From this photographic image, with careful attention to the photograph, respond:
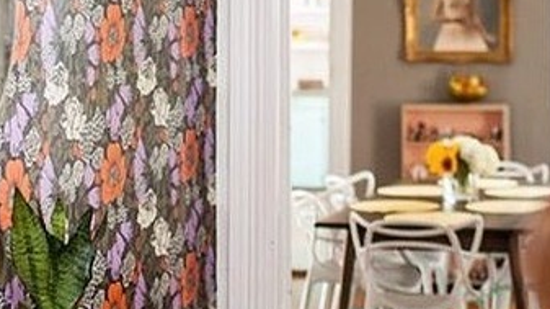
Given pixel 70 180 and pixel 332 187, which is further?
pixel 332 187

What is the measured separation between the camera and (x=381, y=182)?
29.0 feet

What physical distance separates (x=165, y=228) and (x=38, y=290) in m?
1.03

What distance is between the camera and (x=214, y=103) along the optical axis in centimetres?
416

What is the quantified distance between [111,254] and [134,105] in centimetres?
42

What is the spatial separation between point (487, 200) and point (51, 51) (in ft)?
12.6

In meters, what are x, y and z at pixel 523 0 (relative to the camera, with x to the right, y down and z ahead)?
(1.58, -0.98, 8.57)

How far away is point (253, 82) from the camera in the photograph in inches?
161

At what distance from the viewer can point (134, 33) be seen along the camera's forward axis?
362 centimetres

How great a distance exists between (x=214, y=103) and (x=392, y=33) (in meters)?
4.79

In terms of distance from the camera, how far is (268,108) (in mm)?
4087

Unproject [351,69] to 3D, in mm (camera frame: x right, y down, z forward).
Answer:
(506, -560, 8829)

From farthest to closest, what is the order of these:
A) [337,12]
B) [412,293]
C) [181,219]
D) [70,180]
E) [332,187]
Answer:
[337,12], [332,187], [412,293], [181,219], [70,180]

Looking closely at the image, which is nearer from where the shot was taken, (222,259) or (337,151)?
(222,259)

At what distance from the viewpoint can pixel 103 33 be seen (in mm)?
3437

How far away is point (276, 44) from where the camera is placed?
13.4 ft

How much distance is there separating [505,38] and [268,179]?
188 inches

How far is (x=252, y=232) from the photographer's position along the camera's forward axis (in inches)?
162

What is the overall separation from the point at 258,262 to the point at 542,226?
146 inches

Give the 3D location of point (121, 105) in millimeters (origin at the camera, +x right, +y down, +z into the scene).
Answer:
(-407, -130, 3535)

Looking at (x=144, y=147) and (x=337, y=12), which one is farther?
(x=337, y=12)

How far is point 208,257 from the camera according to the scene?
13.6ft

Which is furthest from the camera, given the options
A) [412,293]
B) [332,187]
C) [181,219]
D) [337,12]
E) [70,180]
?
[337,12]
